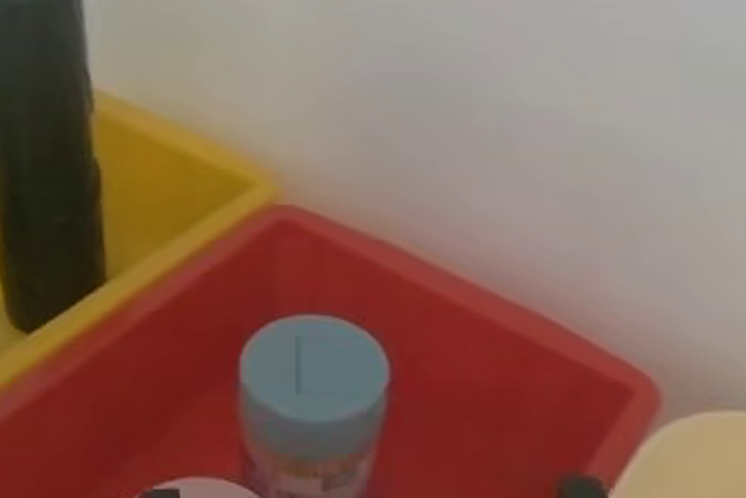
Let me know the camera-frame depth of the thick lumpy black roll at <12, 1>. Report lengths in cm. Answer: Around 28.9cm
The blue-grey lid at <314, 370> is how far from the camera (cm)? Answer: Around 28.3cm
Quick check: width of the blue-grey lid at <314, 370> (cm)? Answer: Around 4.6cm
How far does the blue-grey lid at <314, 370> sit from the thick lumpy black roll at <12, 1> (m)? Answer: Around 0.159m
